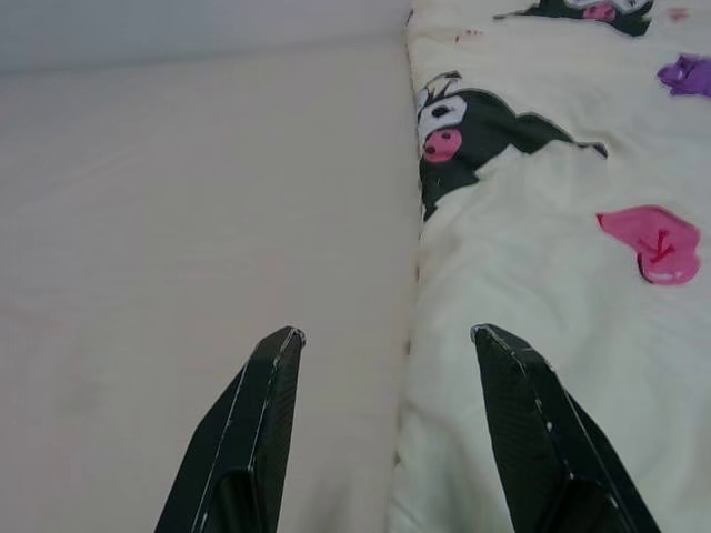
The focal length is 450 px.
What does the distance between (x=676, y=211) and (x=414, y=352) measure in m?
0.22

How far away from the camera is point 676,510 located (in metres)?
0.17

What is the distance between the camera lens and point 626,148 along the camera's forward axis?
0.39 m

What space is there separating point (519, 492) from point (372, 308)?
0.28m

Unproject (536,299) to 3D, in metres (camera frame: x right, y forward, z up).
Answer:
(0.096, 0.249, -0.019)

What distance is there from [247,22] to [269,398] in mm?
927

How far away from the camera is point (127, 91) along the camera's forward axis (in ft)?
2.71

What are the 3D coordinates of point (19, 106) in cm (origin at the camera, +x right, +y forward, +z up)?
(-62.7, 83.6, 29.2)

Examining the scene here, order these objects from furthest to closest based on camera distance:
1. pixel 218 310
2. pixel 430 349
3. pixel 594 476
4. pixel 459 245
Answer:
1. pixel 218 310
2. pixel 459 245
3. pixel 430 349
4. pixel 594 476

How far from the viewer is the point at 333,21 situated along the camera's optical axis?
0.85 m

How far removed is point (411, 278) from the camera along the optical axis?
1.232 feet

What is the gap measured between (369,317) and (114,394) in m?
0.19

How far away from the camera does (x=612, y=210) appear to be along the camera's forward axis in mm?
335

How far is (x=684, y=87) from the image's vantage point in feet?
1.52

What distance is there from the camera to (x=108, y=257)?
45.7 centimetres

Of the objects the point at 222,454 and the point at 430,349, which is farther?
the point at 430,349

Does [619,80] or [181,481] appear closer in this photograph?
[181,481]
